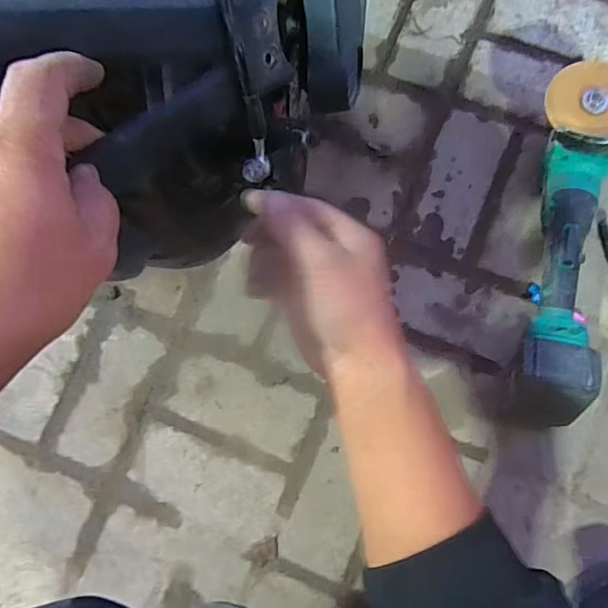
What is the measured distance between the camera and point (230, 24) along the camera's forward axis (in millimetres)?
282

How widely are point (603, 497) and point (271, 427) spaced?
0.390m

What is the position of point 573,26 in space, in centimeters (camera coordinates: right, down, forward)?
(34.1, -34.9, 59.0)

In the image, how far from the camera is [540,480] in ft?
1.716

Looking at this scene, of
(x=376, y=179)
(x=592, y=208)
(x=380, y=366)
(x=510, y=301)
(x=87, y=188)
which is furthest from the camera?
(x=376, y=179)

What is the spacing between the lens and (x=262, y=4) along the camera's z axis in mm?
300

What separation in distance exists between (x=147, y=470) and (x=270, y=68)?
19.40 inches

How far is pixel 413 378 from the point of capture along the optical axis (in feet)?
0.916

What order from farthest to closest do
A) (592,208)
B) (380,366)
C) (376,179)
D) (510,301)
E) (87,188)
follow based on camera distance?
(376,179) → (510,301) → (592,208) → (380,366) → (87,188)

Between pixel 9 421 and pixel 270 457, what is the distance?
320mm

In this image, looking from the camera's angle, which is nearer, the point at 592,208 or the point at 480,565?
the point at 480,565

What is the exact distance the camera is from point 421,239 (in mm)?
596

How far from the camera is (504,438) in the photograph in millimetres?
536

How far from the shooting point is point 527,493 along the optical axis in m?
0.524

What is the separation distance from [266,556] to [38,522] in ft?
0.911

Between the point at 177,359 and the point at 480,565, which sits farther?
the point at 177,359

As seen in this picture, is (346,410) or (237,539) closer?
(346,410)

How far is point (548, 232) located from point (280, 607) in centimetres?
52.3

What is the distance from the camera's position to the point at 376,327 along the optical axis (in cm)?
27.6

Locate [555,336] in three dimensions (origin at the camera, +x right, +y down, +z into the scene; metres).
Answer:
(0.248, 0.032, 0.457)

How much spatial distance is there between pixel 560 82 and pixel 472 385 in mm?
345

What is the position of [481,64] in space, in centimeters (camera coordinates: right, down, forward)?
(22.9, -30.3, 61.2)

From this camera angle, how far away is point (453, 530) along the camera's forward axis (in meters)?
0.255
